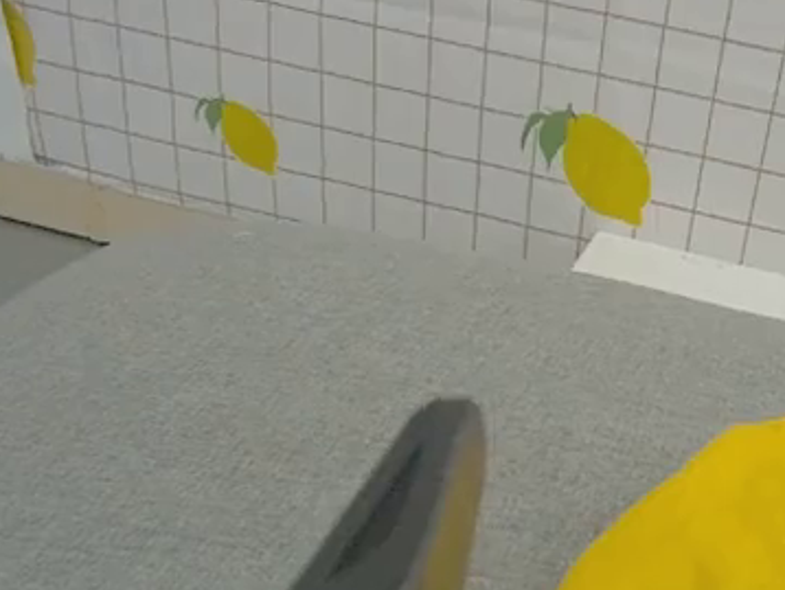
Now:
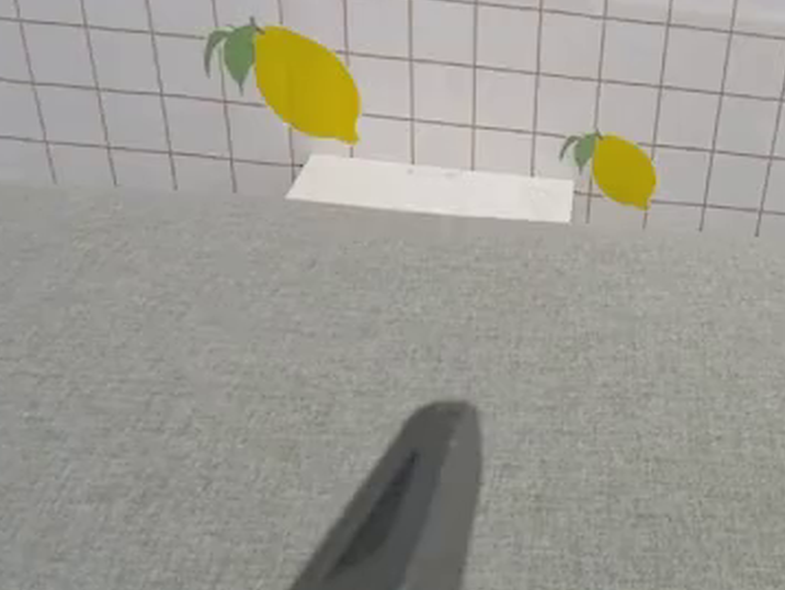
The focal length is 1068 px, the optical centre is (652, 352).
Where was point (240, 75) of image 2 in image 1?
[549, 153]
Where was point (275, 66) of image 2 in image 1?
[581, 149]
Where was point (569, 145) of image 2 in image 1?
out of view
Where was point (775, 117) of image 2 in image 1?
out of view
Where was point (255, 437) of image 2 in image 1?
[627, 489]
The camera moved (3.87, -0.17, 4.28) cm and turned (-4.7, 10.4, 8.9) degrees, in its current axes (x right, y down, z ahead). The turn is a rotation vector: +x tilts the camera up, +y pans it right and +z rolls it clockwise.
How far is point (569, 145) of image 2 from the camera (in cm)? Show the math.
Match in image 1: out of view, so can't triangulate
Depth ≈ 86.5 cm
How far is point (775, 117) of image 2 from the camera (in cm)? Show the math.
Match in image 1: out of view, so can't triangulate
Depth ≈ 85.6 cm
